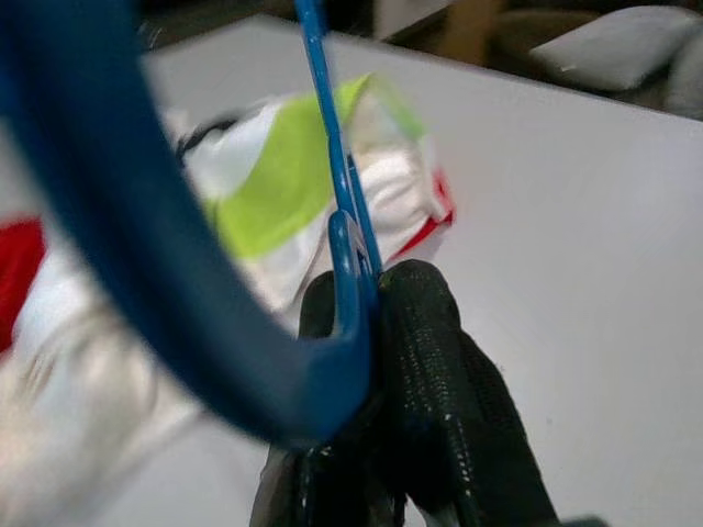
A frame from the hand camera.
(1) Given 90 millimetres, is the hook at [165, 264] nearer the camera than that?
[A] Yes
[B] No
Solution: [A] Yes
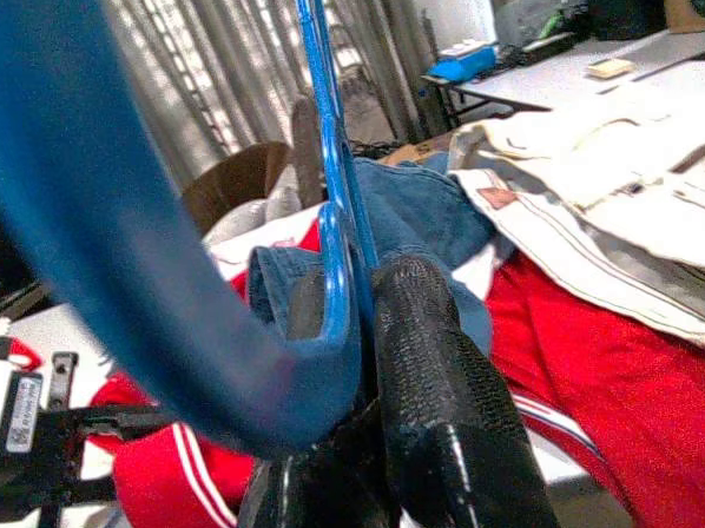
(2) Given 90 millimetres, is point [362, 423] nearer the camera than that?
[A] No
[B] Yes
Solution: [B] Yes
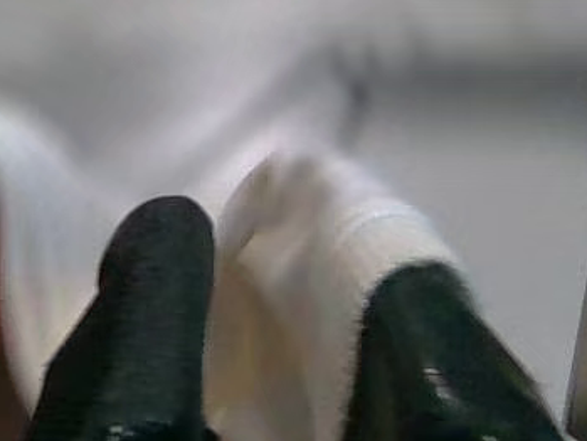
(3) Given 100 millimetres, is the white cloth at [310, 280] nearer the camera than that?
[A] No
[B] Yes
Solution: [B] Yes
